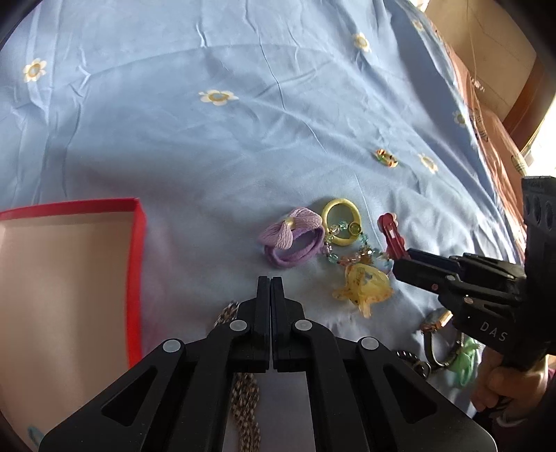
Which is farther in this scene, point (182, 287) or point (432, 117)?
point (432, 117)

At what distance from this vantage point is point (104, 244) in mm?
128

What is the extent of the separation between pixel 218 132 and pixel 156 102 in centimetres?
10.9

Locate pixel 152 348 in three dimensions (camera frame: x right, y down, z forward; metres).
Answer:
(-0.074, 0.078, 0.107)

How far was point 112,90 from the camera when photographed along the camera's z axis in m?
0.194

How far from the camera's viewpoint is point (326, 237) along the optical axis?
0.533ft

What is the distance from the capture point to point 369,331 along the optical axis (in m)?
0.134

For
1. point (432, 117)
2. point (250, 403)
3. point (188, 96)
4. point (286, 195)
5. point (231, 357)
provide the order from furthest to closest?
point (432, 117), point (188, 96), point (286, 195), point (250, 403), point (231, 357)

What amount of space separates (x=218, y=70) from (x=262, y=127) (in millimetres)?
138

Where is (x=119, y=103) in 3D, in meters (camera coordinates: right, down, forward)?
(-0.198, -0.166, 0.196)

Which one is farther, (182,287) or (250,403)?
(182,287)

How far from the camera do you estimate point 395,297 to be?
0.488 feet

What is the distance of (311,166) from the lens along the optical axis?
7.16 inches

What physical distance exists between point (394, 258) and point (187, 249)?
15.8 cm

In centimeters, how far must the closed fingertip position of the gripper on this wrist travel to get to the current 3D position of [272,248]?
2.5

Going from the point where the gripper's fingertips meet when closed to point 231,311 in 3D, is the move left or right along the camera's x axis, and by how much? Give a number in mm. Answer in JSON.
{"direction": "left", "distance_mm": 24}

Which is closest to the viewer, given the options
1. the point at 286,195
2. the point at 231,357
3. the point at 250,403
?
the point at 231,357

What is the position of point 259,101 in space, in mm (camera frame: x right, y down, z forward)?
(-11, -159, 235)

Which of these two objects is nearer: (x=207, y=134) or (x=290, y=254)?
(x=290, y=254)

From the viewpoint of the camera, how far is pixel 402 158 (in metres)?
0.246

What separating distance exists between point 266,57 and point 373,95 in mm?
214

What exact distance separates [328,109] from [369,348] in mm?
296

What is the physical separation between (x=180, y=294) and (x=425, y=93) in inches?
24.79

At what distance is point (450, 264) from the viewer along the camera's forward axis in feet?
0.401

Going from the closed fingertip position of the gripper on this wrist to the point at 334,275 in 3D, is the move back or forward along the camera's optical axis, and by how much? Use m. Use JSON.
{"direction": "forward", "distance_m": 0.022}

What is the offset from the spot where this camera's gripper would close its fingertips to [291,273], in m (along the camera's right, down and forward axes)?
(0.017, -0.003, 0.018)

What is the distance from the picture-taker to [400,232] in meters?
0.176
